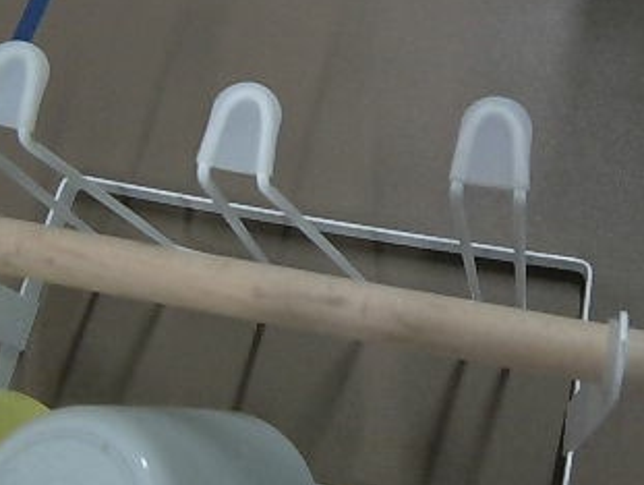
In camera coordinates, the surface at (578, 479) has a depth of 0.367m.
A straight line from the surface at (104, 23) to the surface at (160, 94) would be 0.049m long.
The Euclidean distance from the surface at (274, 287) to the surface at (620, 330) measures 0.078m.
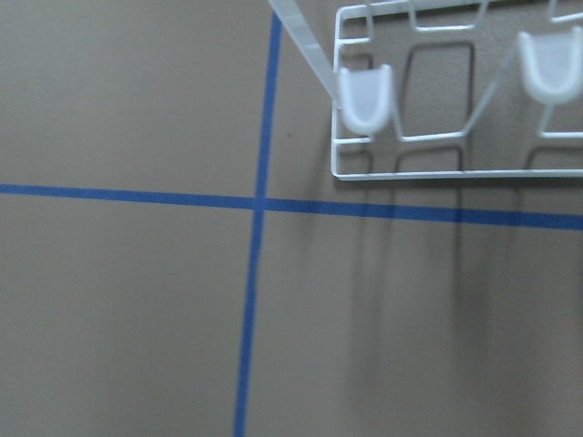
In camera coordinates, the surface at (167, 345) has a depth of 0.359m.
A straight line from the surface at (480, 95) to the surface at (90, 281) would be 0.364m long.
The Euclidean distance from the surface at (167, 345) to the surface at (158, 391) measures 0.039m.
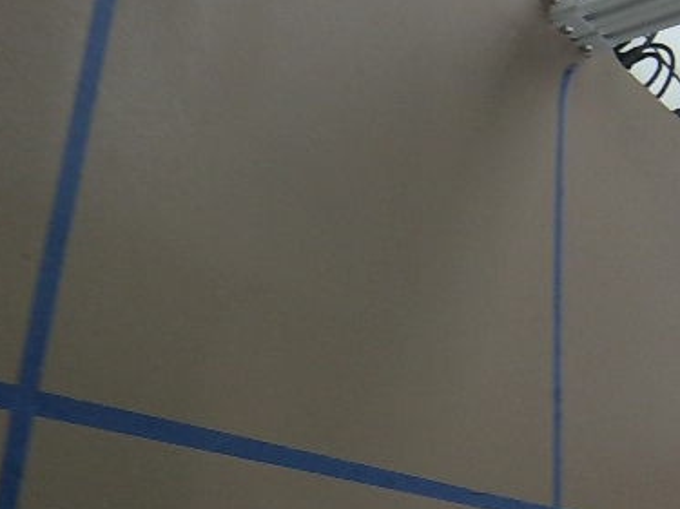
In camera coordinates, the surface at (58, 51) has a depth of 0.354m.
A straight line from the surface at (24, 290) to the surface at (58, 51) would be 0.106m long.
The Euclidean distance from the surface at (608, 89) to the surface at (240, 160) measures 0.440m.
